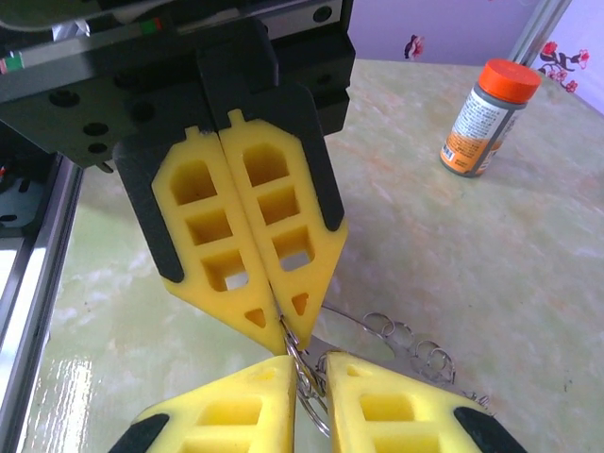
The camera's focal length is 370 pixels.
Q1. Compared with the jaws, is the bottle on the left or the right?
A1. right

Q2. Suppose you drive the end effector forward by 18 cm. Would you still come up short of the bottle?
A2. Yep.

